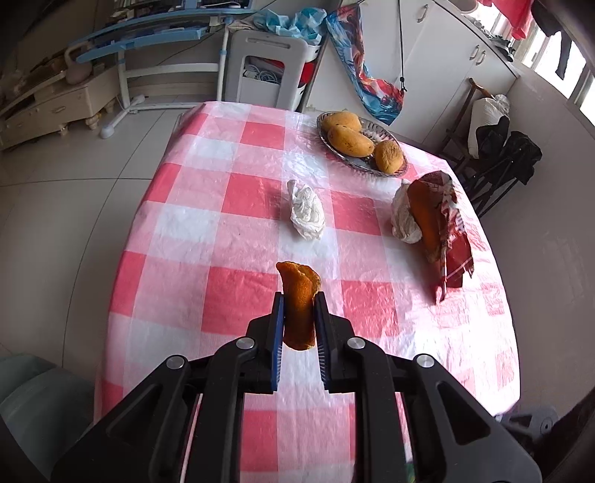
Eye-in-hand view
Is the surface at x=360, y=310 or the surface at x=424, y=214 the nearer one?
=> The surface at x=360, y=310.
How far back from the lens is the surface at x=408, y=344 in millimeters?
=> 179 mm.
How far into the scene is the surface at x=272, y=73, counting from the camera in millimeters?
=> 828 mm.
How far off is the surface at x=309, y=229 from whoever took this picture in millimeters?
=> 205 mm.
